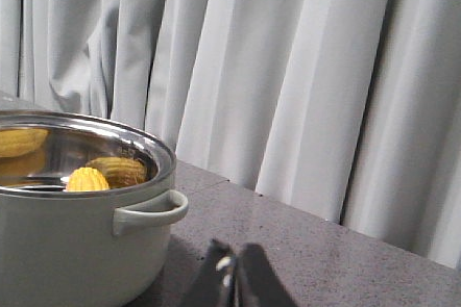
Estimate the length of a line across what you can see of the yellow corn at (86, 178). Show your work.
Physical size ≈ 3.7 cm
Edge pixels: (69, 178), (104, 178)
Apparent size = 104 − 69 = 35 px
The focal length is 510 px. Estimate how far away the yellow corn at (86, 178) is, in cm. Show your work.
Depth = focal length × physical size ÷ apparent size = 510 × 3.7 ÷ 35 = 53.9 cm
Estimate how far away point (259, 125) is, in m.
0.863
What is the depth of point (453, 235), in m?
0.721
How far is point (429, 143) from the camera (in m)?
0.736
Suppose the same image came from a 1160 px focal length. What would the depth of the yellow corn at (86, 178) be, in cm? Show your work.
Depth = focal length × physical size ÷ apparent size = 1160 × 3.7 ÷ 35 = 122.6 cm
